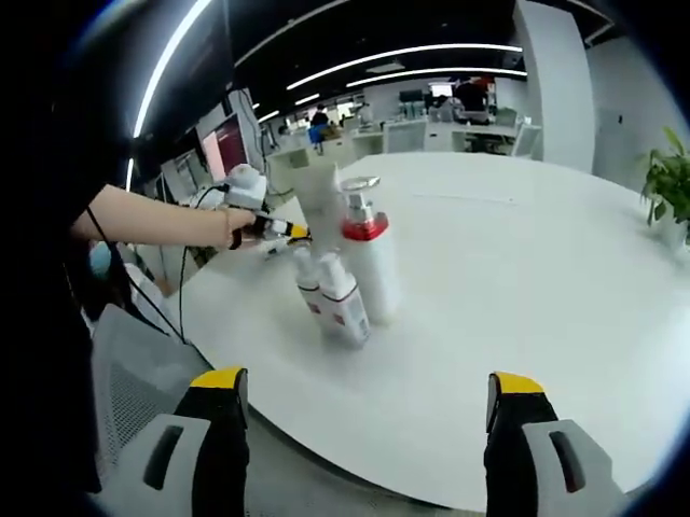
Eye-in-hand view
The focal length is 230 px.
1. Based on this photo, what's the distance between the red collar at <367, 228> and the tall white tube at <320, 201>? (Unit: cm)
About 5.6 cm apart.
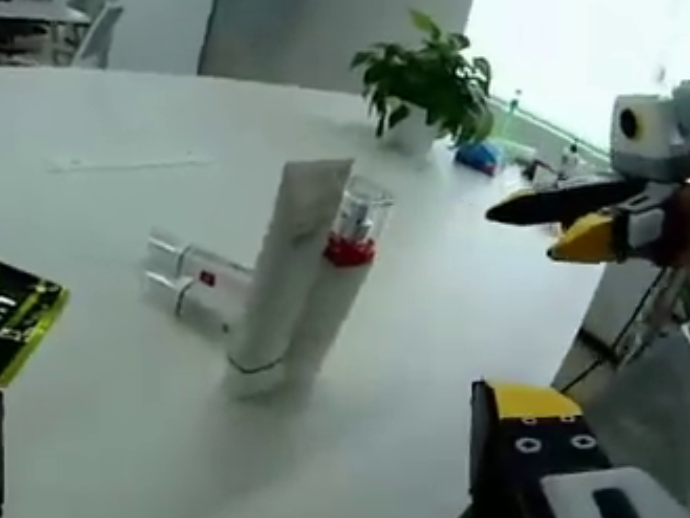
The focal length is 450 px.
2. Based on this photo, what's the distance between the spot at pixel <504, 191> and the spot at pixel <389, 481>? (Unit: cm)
About 99.9 cm apart.
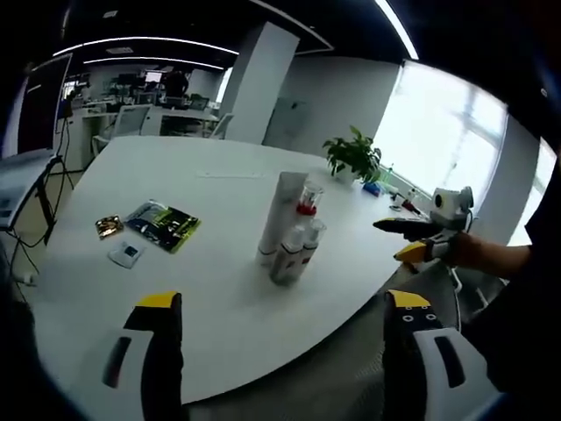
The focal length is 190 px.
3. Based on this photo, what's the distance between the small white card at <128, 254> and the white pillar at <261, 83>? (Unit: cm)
About 321.0 cm apart.
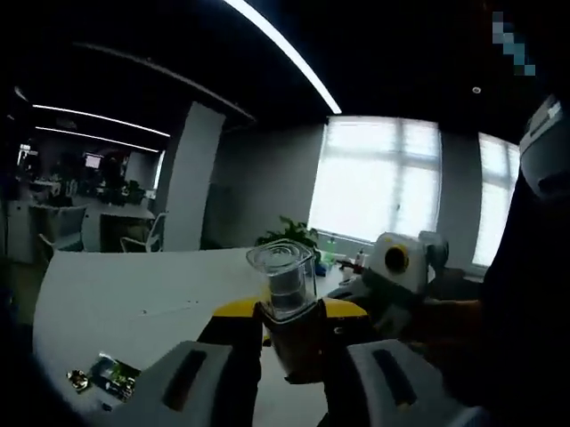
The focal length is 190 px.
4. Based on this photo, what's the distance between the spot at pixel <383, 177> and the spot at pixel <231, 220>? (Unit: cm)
About 283.4 cm apart.
